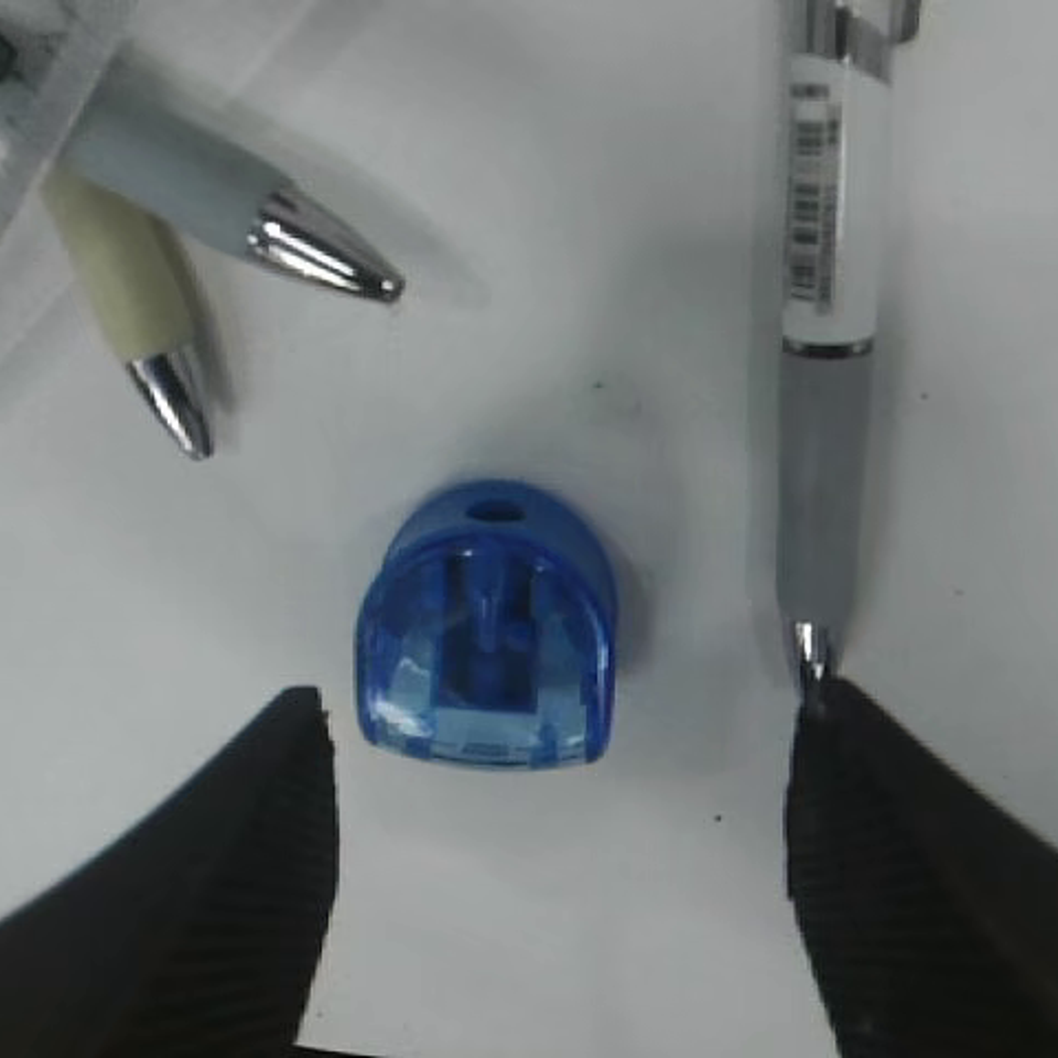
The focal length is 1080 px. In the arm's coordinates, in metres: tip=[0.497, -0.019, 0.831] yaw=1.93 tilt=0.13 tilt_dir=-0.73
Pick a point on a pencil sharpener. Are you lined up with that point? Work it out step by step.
Pencil sharpener: at (486, 629)
Going straight down, the gripper lands at: (573, 585)
Error right in the image ≈ -0.012 m
Error up in the image ≈ -0.007 m
Image right, in the arm's axes = (cos(yaw), sin(yaw)) = (cos(1.93), sin(1.93)) = (-0.352, 0.936)
Image up, in the arm's axes = (-sin(yaw), cos(yaw)) = (-0.936, -0.352)
Move = error right × image right + error up × image up = -0.012 × (-0.352, 0.936) + (-0.007) × (-0.936, -0.352) = (0.011, -0.009) m
Target = tip + move = (0.497, -0.019) + (0.011, -0.009) = (0.508, -0.028) m
Distance to move = √(0.011² + (-0.009)²) = 0.014 m
Lined up (within 0.02 m)? 0.014 < 0.02, so yes
